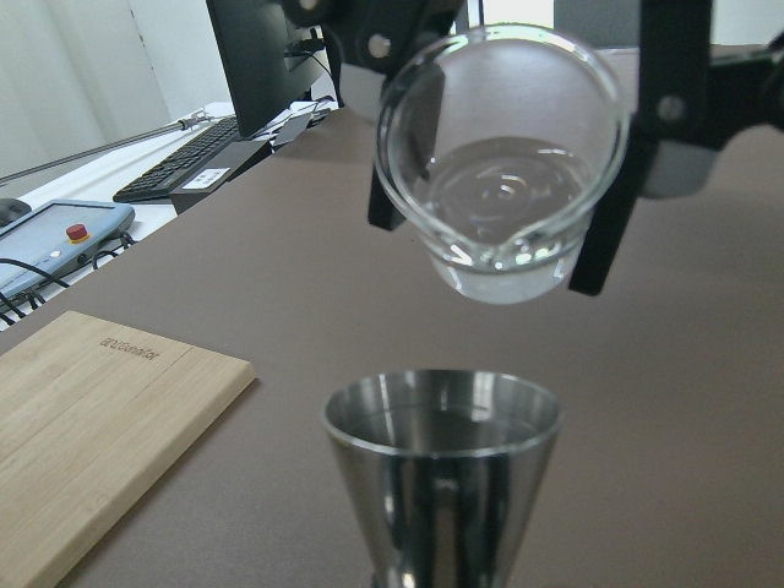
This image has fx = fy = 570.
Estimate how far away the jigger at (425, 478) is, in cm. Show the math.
True span ≈ 3.6 cm
Edges: (344, 478), (540, 478)
Span in the image = 540 - 344 = 196 px
Depth = focal length × true span / span in the image = 570 × 3.6 / 196 = 10.5 cm
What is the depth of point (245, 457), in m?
0.394
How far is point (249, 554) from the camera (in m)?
0.332
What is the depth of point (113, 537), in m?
0.356
